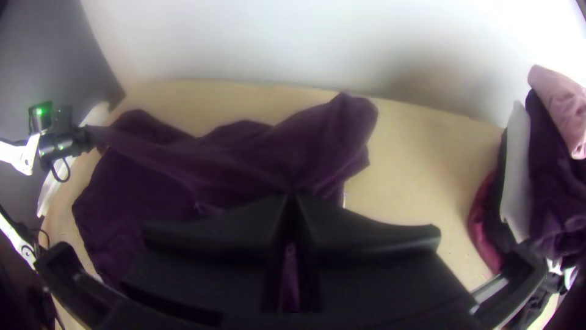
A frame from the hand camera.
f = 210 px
From the lens, the point at column 266, row 208 is about 7 cm away.
Checking the point at column 463, row 69 against the point at column 217, row 29, the one with less depth is the point at column 463, row 69.
The point at column 309, row 61 and the point at column 418, row 219 differ in depth, and the closer of them is the point at column 418, row 219.
From the point at column 309, row 61 to the point at column 404, row 52 it is 22 cm.
From the viewpoint of this photo, the point at column 277, row 43 is 46 cm away.
The distance between the lens and the point at column 404, row 52 is 36 cm.
